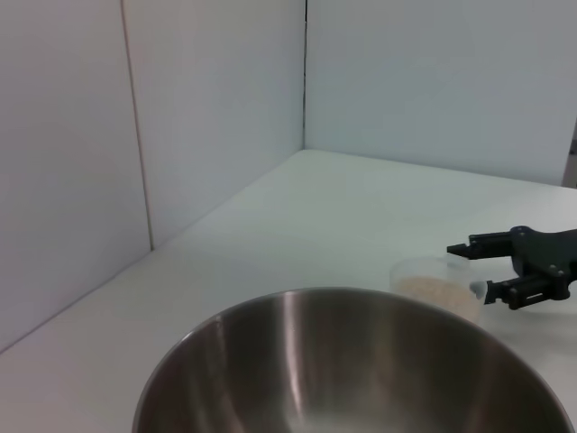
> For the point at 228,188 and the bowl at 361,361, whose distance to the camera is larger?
Of the point at 228,188 and the bowl at 361,361, the more distant from the viewpoint is the point at 228,188.
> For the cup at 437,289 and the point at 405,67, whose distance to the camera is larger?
Of the cup at 437,289 and the point at 405,67, the more distant from the viewpoint is the point at 405,67.
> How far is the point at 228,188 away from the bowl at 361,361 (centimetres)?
The point at 228,188 and the bowl at 361,361 are 39.6 centimetres apart.
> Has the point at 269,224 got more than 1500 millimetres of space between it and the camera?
nope
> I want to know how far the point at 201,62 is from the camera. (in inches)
The z-distance from the camera to the point at 201,62 is 24.4 inches.
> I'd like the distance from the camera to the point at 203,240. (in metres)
The point at 203,240 sits 0.638 metres from the camera.
